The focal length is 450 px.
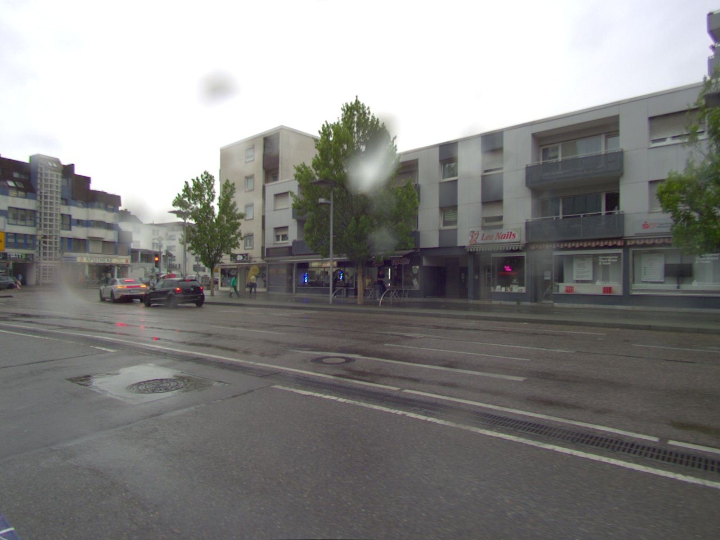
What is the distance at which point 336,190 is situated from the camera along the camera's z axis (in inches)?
1057

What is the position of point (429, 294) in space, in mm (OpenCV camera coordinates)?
(4290, 1514, 28233)

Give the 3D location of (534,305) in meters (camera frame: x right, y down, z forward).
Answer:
(8.85, 1.74, 23.63)

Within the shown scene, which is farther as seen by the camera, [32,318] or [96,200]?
[96,200]

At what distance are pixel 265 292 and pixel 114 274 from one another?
142 ft

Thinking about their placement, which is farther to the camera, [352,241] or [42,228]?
[42,228]

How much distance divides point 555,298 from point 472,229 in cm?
573

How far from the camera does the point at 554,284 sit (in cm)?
2542

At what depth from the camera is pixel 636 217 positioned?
68.0ft

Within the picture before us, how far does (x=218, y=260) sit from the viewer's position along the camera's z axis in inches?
1372

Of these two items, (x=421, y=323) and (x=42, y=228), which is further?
(x=42, y=228)

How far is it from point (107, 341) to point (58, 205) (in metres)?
64.4

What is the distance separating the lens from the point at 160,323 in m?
15.3

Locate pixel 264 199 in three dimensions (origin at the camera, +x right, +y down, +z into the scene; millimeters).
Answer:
(-8793, -6305, 40810)

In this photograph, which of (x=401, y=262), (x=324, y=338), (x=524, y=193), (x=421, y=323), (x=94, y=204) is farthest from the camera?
(x=94, y=204)

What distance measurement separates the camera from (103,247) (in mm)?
69957

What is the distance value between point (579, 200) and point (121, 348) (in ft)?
80.1

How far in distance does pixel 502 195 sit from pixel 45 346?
71.2 ft

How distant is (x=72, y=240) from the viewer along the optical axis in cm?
6521

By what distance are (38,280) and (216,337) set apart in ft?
211

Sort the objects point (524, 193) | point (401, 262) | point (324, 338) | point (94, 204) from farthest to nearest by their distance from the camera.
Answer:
1. point (94, 204)
2. point (401, 262)
3. point (524, 193)
4. point (324, 338)

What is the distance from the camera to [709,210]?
16030 mm

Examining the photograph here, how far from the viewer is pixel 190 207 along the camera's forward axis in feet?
112
